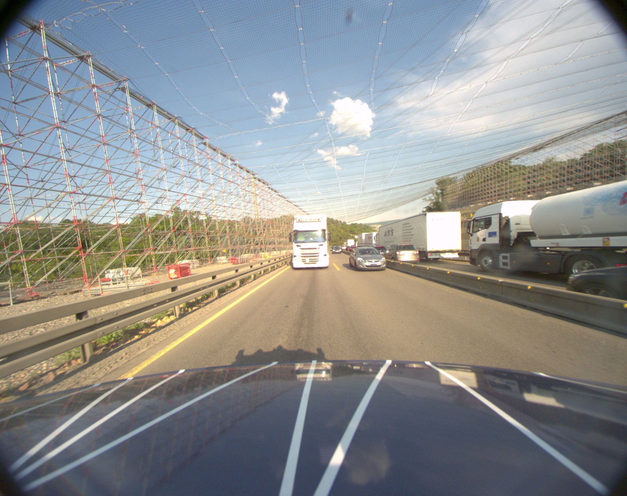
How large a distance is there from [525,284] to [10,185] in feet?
79.4

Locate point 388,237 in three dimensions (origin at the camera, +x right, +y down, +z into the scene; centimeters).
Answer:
(882, -153, 2630)

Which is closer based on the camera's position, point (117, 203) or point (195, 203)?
point (117, 203)

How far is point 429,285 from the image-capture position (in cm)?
859

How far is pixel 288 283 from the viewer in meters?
10.4

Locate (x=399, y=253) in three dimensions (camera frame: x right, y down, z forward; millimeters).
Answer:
(5707, 196, 14745)

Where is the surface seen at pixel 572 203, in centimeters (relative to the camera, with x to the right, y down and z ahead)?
(879, -161, 750)

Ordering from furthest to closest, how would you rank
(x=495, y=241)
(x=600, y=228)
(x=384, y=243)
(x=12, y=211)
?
(x=384, y=243), (x=12, y=211), (x=495, y=241), (x=600, y=228)

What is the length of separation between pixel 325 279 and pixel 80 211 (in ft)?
66.1

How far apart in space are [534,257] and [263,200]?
52019 millimetres

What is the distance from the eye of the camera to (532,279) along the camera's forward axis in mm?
9206

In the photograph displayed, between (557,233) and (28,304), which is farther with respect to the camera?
(28,304)

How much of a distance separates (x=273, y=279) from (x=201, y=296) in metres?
5.91

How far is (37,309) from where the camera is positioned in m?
9.45

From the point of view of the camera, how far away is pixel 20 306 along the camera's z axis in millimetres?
10611

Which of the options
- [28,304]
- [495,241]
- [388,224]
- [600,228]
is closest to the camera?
[600,228]

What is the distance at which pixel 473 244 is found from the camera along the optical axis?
11828 mm

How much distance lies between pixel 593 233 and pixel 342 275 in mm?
9226

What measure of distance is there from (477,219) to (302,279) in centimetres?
972

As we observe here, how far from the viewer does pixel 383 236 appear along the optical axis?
92.7 ft

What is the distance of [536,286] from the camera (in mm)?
7716

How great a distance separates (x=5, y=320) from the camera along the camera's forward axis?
8.15 metres

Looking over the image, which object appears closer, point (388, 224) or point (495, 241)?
point (495, 241)
